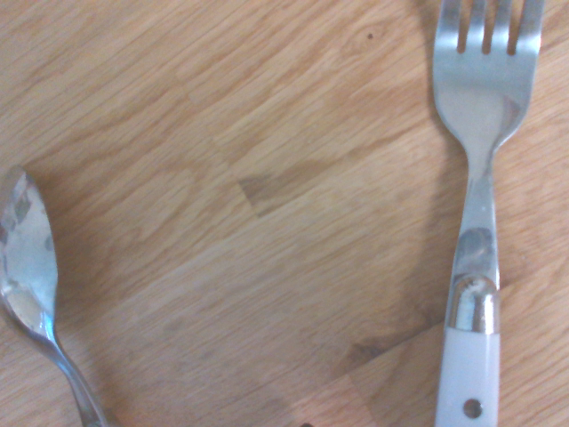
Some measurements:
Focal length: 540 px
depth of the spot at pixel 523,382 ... 144 mm
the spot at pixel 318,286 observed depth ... 151 mm
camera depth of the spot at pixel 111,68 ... 161 mm
